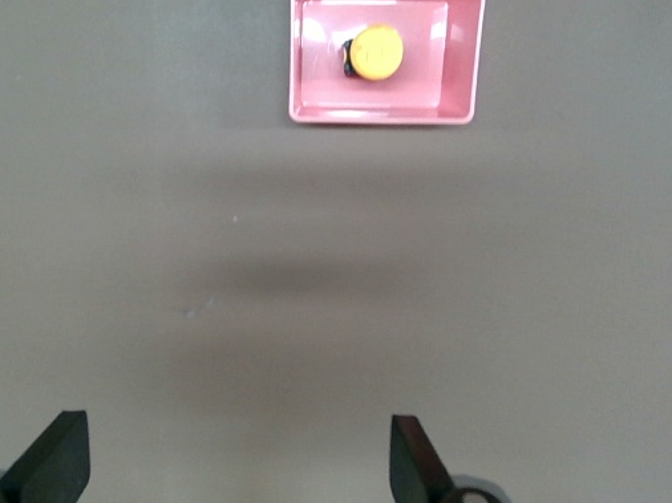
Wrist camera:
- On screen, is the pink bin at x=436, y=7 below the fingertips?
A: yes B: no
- B
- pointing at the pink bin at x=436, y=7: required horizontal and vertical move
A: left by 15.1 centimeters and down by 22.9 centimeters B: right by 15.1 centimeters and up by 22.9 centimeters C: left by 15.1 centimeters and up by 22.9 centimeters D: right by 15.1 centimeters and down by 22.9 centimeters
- B
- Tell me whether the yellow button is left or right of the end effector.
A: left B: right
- B
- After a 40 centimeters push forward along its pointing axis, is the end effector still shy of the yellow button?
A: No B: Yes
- A
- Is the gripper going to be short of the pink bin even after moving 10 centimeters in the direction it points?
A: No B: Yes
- B
